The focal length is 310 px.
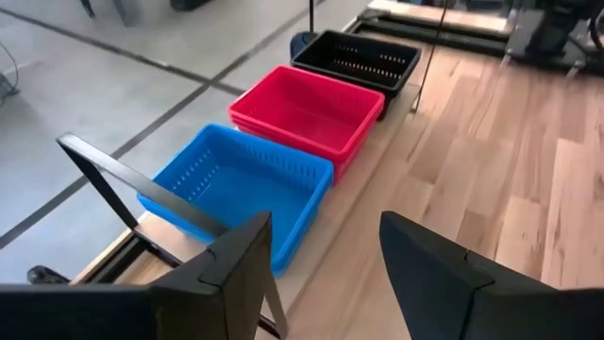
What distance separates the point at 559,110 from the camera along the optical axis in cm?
49.9

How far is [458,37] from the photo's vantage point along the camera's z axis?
0.65 meters

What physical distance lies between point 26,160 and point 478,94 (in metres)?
2.48

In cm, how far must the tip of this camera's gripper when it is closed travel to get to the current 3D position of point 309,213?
15.9

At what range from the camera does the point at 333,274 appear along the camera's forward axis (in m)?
0.35

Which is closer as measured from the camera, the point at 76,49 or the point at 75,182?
the point at 75,182

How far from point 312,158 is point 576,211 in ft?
1.13

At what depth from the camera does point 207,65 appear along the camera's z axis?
258.9 cm

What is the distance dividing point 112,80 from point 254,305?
3.01 meters

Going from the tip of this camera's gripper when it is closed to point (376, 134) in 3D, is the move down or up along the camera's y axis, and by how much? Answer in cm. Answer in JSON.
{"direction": "up", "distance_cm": 7.2}

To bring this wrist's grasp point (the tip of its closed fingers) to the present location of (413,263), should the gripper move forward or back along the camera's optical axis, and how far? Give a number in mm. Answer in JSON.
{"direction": "back", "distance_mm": 28}

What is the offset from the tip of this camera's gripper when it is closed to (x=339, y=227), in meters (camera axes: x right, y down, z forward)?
(0.029, 0.042, 0.233)

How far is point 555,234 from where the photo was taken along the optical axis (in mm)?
358

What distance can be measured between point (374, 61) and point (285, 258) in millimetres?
359

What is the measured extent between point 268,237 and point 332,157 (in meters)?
0.22

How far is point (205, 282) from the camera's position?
59 millimetres

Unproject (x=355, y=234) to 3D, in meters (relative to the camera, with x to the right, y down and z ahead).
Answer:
(0.063, 0.076, 0.377)

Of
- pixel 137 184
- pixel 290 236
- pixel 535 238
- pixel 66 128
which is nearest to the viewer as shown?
pixel 137 184

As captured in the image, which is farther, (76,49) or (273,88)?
(76,49)

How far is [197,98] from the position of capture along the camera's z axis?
2259mm

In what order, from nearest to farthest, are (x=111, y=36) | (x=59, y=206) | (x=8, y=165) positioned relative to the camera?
(x=59, y=206) → (x=8, y=165) → (x=111, y=36)

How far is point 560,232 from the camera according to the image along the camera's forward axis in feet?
1.17

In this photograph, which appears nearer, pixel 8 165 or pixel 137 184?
pixel 137 184

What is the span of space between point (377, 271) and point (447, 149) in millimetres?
228

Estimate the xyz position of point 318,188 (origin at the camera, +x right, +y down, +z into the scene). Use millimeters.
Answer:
(13, 14, 276)

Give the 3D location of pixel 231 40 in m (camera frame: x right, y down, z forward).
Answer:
(-0.682, -1.250, 2.864)

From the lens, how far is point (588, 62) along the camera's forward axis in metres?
0.54
